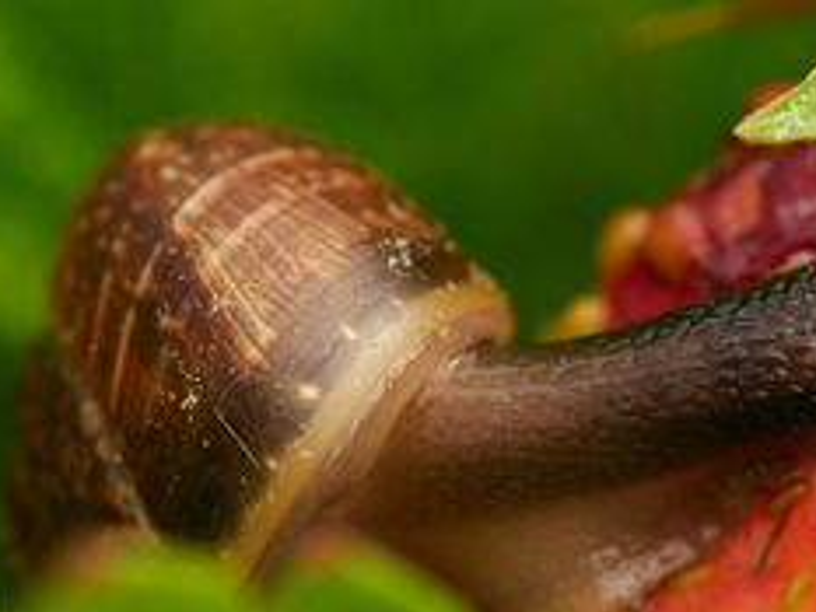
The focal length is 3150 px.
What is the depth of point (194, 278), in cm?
9.2
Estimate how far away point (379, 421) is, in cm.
9.5
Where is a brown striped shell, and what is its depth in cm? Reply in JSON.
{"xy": [229, 340], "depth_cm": 9.1}
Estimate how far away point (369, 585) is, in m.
0.066
